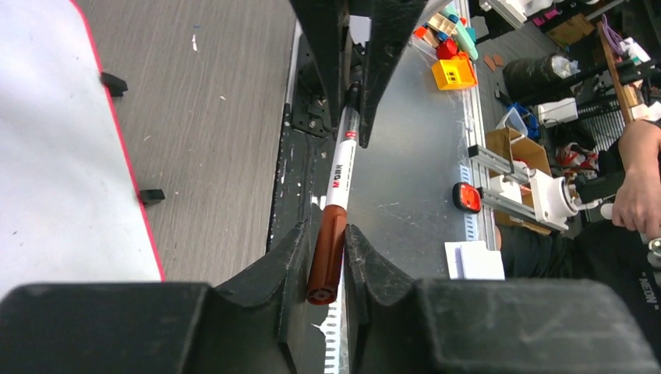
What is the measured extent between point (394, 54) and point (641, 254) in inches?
41.22

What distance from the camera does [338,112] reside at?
19.9 centimetres

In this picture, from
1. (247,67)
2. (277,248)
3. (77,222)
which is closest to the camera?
(277,248)

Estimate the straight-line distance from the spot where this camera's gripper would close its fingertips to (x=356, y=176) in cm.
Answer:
45.6

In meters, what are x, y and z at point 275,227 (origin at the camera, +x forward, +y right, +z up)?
(0.484, -0.079, -0.056)

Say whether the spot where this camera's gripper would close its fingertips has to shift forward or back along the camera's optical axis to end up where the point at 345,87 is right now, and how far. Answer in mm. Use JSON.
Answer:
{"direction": "forward", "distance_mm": 45}

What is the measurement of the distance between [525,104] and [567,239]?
8.666 ft

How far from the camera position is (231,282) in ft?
0.269

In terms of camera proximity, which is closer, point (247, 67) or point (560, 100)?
point (247, 67)

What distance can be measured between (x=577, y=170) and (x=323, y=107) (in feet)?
12.577

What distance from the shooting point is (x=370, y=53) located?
6.44 inches

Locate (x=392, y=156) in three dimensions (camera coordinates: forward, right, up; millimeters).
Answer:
(672, 124, 66)

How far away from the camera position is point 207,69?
1.598ft

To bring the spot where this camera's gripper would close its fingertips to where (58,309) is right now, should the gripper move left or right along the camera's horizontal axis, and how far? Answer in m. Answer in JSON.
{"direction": "left", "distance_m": 0.025}

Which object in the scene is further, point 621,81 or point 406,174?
point 621,81

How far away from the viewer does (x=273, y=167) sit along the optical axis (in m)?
0.510

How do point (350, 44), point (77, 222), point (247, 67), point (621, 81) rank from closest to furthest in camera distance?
point (350, 44), point (77, 222), point (247, 67), point (621, 81)

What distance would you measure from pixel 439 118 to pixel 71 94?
0.714 m

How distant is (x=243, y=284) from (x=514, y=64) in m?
3.715

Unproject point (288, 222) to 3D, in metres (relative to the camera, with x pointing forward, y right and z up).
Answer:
(0.498, -0.062, -0.049)

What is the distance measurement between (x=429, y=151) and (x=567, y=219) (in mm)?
536

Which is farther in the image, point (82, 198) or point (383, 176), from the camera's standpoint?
point (383, 176)

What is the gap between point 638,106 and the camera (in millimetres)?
2310

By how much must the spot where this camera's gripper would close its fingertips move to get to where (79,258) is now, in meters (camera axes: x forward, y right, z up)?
(0.116, -0.197, -0.037)

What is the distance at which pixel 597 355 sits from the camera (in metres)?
0.030

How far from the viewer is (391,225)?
0.618 metres

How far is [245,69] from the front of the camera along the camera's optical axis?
0.526 metres
